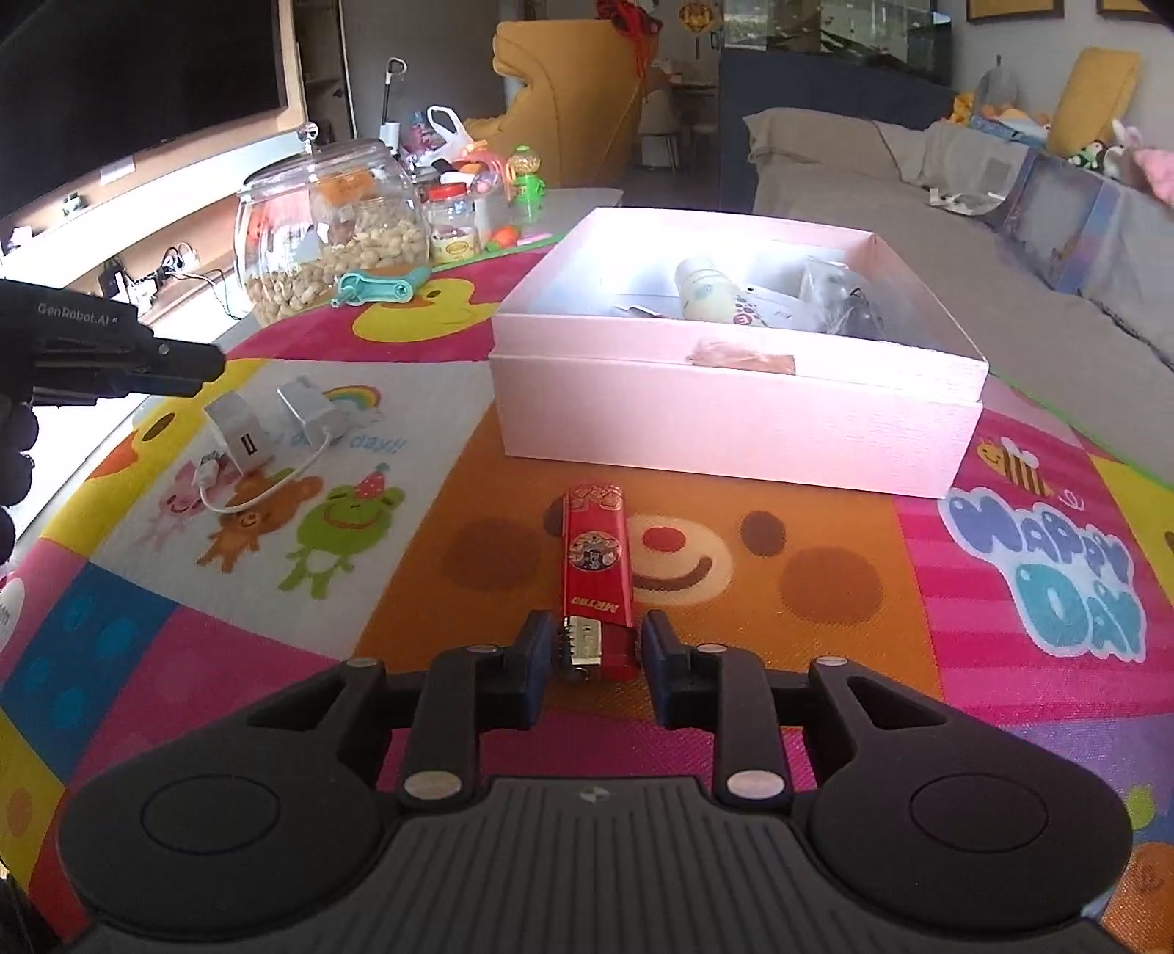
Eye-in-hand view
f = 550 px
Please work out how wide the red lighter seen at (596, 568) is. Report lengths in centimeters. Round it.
Just about 2 cm.

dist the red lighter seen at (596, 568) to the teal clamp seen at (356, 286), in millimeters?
355 mm

